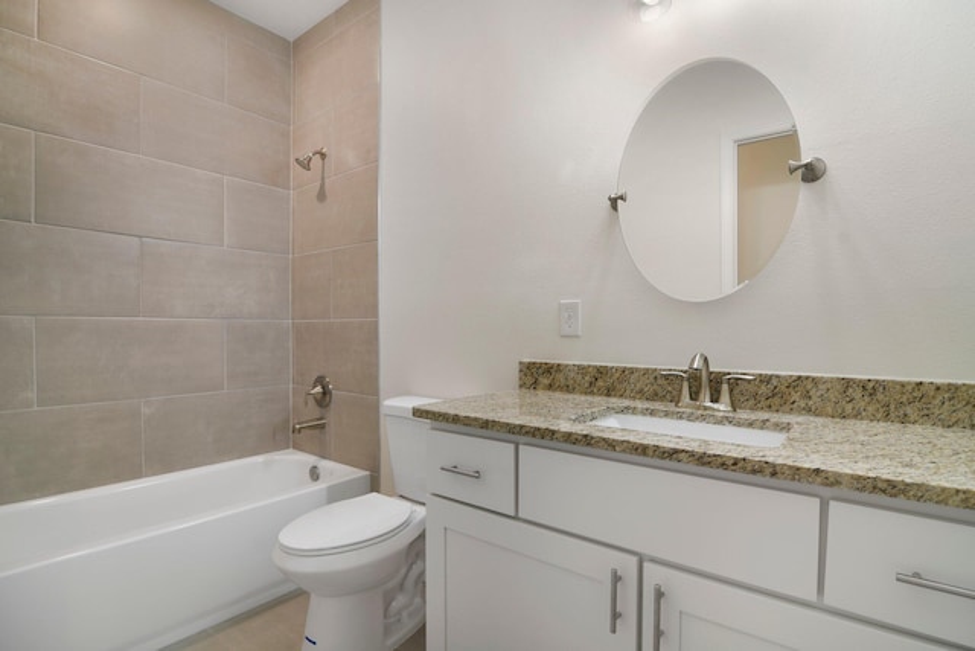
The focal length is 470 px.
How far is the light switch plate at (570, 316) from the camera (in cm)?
155.4
